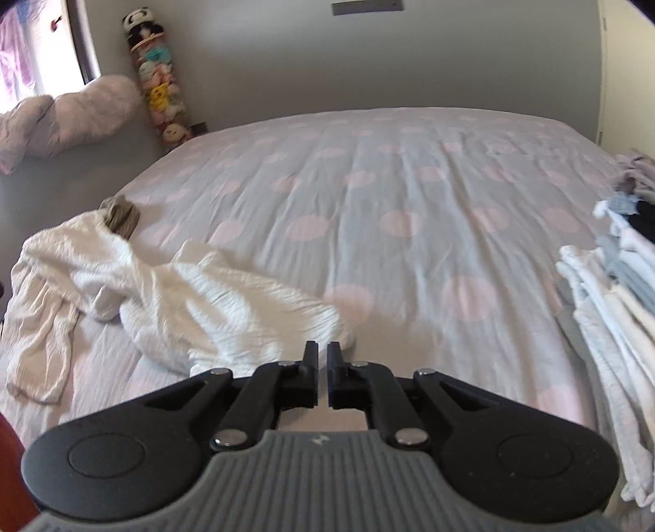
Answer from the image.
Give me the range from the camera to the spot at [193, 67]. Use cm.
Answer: The camera is 167.9cm from the spot at [193, 67].
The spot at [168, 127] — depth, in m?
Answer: Depth: 1.847m.
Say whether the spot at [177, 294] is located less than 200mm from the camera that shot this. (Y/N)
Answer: N
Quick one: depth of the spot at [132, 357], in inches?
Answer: The depth is 13.4in.
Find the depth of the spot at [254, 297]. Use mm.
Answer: Roughly 333mm.
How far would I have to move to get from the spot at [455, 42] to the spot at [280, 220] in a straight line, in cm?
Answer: approx 178.7cm
